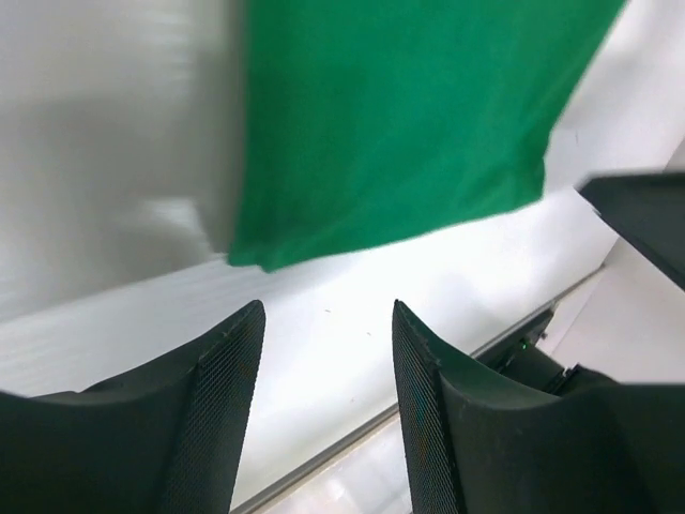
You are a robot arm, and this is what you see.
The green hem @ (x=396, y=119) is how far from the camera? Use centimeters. It's roughly 16.1 cm from the lens.
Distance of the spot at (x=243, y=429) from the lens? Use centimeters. 11.8 cm or so.
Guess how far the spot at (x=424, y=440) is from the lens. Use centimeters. It's about 8.4 cm away.
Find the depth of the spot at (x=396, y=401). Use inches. Depth: 15.1 in.
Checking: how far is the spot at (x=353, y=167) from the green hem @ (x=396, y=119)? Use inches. About 1.0 in apart.
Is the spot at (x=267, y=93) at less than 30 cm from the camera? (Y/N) Y
